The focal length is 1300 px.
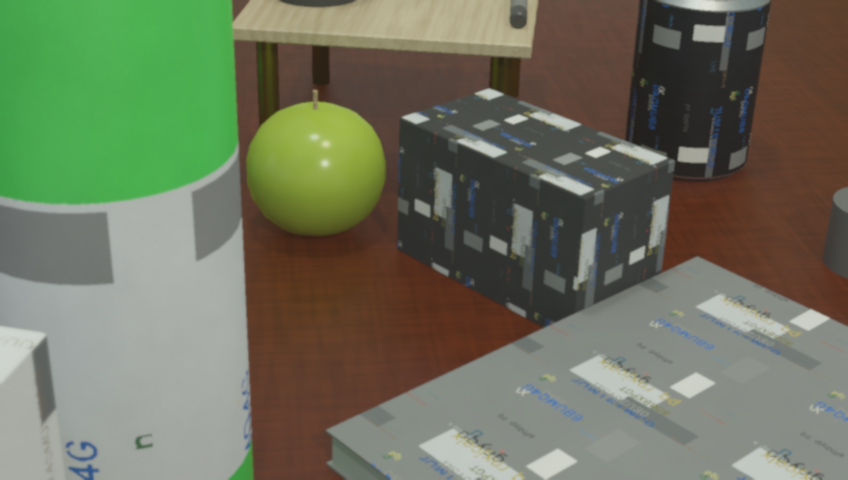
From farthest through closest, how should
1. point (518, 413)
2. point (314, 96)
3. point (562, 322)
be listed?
point (314, 96), point (562, 322), point (518, 413)

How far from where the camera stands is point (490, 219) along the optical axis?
2.034 feet

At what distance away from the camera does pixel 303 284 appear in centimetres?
64.8

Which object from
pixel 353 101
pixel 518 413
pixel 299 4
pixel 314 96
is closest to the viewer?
pixel 518 413

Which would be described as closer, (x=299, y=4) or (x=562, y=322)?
(x=562, y=322)

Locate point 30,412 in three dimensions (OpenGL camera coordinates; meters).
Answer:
(-0.087, -0.038, -0.287)

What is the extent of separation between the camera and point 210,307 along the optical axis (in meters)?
0.411

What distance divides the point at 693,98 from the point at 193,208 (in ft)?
1.377

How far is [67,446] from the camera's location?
1.352 ft

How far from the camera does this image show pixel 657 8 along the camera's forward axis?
731 mm

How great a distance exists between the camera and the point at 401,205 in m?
0.668

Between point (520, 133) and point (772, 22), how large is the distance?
19.20 inches

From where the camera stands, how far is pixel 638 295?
0.612 metres

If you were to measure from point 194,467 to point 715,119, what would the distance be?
42.4 centimetres

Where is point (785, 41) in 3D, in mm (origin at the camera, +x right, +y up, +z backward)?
(279, 153, -1002)

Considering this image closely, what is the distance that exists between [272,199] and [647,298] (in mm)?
196

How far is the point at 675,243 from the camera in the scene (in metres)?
0.697

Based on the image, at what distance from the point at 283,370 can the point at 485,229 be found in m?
0.121

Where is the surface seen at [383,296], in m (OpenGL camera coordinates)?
(-0.020, -0.028, -0.639)

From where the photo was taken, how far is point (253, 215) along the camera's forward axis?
714mm

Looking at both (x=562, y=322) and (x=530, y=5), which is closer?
(x=562, y=322)

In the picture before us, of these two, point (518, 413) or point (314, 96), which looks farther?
point (314, 96)

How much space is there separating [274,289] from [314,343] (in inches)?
2.15
